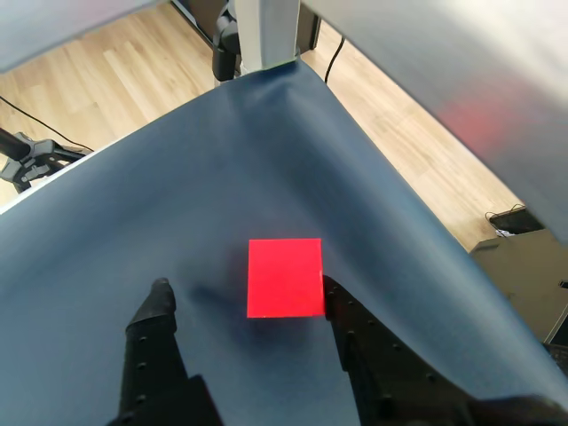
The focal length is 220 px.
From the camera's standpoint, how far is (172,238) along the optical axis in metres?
0.144

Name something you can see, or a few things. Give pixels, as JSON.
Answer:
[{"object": "wooden floor", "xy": [98, 79]}, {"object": "red cube", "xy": [284, 276]}]

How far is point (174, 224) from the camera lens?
5.74 inches

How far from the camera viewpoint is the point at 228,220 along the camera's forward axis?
0.149 meters
